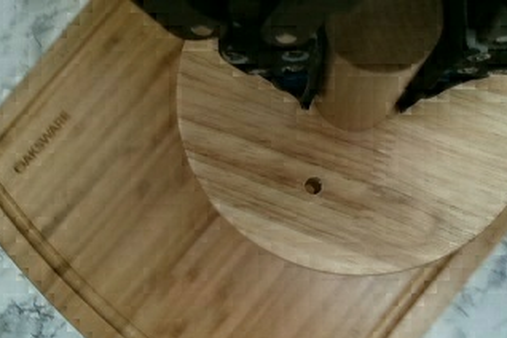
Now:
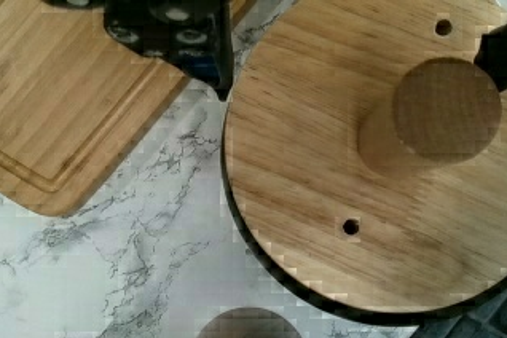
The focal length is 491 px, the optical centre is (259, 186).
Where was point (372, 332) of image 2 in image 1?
out of view
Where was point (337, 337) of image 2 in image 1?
out of view
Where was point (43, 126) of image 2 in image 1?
out of view
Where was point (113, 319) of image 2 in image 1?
out of view
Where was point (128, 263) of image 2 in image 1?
out of view
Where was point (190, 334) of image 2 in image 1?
out of view
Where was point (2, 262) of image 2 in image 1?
out of view
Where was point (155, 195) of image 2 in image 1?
out of view
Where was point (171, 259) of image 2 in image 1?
out of view
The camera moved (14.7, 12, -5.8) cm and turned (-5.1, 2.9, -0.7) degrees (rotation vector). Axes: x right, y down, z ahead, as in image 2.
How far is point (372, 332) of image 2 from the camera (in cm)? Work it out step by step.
Match in image 1: out of view, so can't triangulate
Depth by eye ~ 35.2 cm
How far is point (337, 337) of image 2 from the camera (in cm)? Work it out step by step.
Match in image 1: out of view, so can't triangulate
Depth by eye ~ 35.3 cm
